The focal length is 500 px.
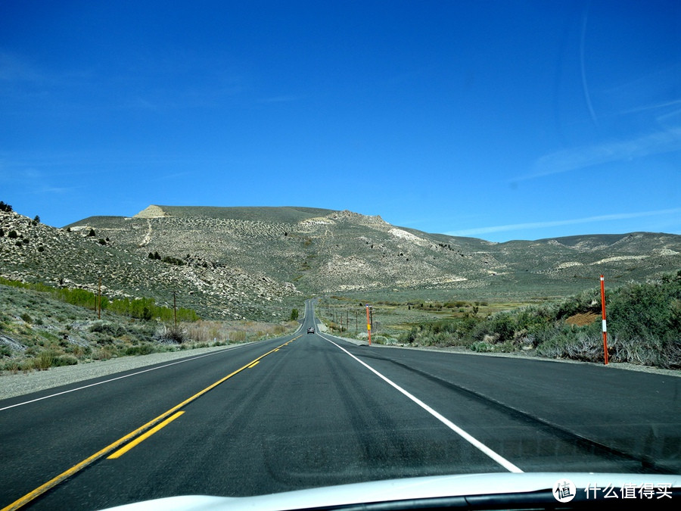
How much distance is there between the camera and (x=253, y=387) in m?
12.3

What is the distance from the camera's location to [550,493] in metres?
3.54

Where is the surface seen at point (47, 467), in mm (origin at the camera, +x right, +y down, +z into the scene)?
(-3471, 2508, 5926)

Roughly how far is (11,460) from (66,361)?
1881 centimetres

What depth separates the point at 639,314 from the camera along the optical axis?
670 inches

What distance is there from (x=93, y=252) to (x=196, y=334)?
35684mm

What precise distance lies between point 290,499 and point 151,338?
3951 cm

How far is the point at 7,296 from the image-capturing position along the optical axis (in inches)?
1416

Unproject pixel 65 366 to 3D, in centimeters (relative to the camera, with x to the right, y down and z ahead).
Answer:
(-1214, 491, 2209)

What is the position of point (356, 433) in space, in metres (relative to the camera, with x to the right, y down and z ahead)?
(0.23, 2.52, 7.10)

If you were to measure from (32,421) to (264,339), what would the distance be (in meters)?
46.5

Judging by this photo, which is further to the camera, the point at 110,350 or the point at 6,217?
the point at 6,217

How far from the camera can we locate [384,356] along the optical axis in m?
22.6

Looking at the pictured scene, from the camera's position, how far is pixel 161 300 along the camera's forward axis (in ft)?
219

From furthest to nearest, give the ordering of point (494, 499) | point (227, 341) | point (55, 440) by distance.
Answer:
point (227, 341)
point (55, 440)
point (494, 499)

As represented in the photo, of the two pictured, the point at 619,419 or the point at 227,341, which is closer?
the point at 619,419

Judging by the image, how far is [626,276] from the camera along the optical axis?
6675cm

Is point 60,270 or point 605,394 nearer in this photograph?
point 605,394

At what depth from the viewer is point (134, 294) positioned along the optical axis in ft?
213

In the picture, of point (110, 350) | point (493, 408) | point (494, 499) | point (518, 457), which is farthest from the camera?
point (110, 350)

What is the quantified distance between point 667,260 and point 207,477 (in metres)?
75.5

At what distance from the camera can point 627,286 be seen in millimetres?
22703

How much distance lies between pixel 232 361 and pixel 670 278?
20105 mm
